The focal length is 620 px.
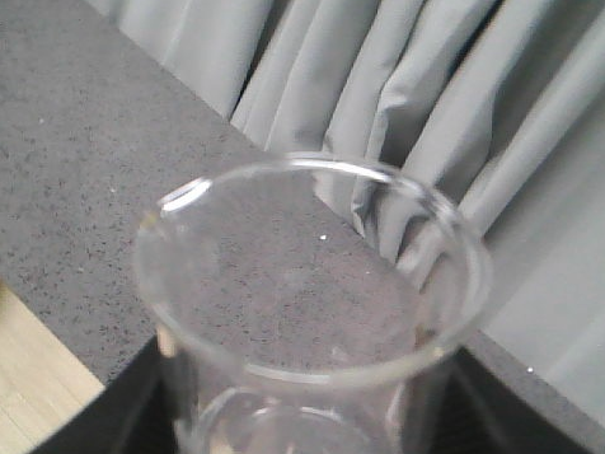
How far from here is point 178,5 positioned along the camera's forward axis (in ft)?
2.22

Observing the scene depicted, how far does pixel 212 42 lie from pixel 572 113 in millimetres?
366

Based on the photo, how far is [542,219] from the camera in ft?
1.74

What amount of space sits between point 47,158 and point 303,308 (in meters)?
0.41

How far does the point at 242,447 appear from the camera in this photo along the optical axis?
99 millimetres

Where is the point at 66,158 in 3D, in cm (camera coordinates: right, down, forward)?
(-19.2, -5.6, 50.8)

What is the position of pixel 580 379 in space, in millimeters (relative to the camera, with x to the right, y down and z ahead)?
(236, 129, 536)

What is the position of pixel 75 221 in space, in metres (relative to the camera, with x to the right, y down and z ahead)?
(-0.166, -0.004, 0.458)

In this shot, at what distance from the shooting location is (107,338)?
0.39m

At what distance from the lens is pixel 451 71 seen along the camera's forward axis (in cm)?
51.6

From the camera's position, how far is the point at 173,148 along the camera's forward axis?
58.5 cm

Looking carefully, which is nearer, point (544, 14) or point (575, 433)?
point (544, 14)

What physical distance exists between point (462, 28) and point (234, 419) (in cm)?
45.2

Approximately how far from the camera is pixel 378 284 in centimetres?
13.6

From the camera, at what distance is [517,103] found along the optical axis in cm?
50.8

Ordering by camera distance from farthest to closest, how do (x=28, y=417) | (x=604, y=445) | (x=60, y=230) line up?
1. (x=604, y=445)
2. (x=60, y=230)
3. (x=28, y=417)

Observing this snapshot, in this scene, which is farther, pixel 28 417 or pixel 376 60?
pixel 376 60

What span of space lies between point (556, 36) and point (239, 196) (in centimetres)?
43.0

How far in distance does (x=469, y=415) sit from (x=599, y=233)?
1.537ft

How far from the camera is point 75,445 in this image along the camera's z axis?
78mm

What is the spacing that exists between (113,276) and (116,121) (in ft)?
0.66

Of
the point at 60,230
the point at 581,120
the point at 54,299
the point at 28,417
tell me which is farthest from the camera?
the point at 581,120

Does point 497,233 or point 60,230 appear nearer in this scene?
point 60,230
